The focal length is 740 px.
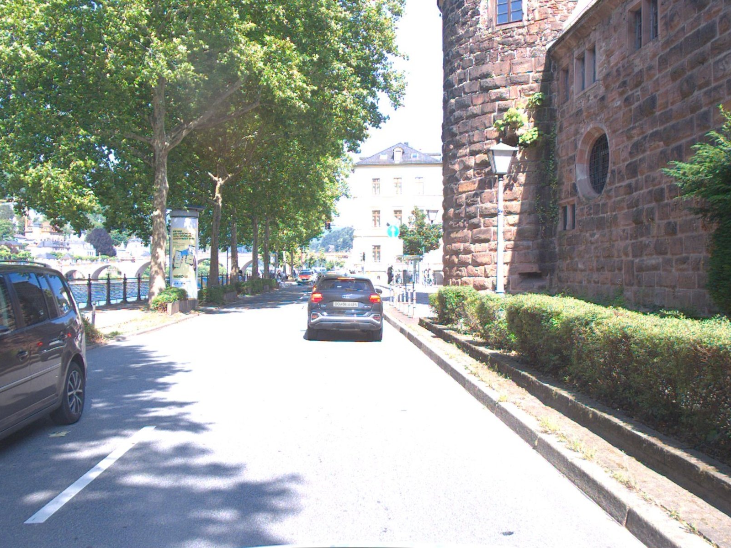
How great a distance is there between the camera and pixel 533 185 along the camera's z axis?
25905 millimetres

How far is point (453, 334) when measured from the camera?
14718mm

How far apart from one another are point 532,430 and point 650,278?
12.9m

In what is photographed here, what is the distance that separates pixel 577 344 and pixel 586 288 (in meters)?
13.5

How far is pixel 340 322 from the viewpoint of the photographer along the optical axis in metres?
16.6

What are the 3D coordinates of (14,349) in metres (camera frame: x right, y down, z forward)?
(-2.94, 0.60, 6.12)

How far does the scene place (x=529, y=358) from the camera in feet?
32.8

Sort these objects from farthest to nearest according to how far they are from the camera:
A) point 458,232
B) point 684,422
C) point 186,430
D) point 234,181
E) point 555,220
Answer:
point 234,181
point 458,232
point 555,220
point 186,430
point 684,422

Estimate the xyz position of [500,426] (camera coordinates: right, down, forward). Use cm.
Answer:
(139, 150, 766)

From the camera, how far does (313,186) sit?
5094 centimetres

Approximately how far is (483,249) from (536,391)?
1845 centimetres

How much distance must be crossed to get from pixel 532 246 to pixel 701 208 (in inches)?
491

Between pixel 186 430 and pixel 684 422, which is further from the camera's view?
pixel 186 430

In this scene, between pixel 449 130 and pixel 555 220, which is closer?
pixel 555 220

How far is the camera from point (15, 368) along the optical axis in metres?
6.20

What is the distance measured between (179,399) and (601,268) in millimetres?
15809

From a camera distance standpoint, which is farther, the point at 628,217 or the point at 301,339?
the point at 628,217

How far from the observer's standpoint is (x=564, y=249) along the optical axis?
2503 cm

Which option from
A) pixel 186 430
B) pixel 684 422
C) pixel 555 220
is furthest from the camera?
pixel 555 220

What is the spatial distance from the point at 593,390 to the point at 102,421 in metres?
5.17

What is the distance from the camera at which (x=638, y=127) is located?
1924 cm

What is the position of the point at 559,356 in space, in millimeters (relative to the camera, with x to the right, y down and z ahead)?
(2288, 925, 8754)

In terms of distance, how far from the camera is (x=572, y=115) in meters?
24.3
